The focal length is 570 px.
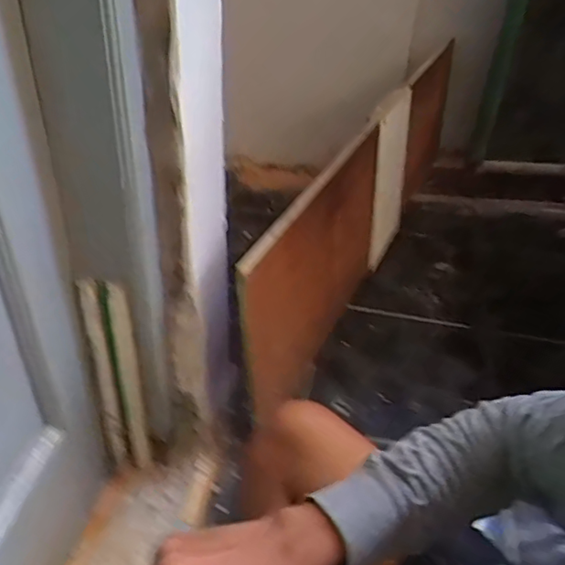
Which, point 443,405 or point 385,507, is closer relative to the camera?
point 385,507

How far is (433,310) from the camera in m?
1.079

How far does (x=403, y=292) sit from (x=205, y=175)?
55.0 centimetres

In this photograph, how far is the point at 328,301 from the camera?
37.10 inches

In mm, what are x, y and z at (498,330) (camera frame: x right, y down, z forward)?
(401, 89, 1059)

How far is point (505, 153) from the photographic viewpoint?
1.803m

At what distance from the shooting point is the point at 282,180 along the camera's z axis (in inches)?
62.02

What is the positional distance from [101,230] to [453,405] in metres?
0.631

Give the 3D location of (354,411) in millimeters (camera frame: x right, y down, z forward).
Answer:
(114, 206, 909)

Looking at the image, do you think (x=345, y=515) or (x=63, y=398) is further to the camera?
(x=63, y=398)

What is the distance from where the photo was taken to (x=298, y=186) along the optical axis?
1.584 metres

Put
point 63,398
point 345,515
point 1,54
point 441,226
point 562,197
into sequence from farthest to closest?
point 562,197
point 441,226
point 63,398
point 1,54
point 345,515

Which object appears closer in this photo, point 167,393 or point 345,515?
point 345,515

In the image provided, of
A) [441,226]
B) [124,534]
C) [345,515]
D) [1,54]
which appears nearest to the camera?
[345,515]

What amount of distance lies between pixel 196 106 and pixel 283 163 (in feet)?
2.684

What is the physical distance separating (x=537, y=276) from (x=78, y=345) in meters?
0.826

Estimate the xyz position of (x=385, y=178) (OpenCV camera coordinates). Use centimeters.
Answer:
(19.6, -19.8, 108.9)

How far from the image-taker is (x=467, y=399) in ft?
3.051

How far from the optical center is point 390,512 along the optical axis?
1.310ft

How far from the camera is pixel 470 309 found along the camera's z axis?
107.7 cm

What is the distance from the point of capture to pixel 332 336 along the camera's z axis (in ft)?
3.323

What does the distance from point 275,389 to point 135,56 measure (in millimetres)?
490

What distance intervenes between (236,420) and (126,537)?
23.8cm
